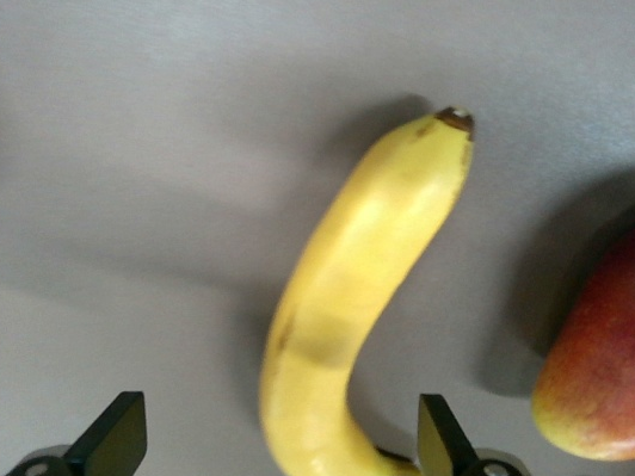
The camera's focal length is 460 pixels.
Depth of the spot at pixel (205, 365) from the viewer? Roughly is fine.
The camera is 23 centimetres from the spot at pixel (205, 365).
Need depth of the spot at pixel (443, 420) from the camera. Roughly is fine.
Estimated at 13 centimetres.
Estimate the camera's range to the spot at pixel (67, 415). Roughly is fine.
24 centimetres from the camera.
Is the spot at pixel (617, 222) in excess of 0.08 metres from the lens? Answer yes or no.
yes
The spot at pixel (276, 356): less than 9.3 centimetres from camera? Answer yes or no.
no
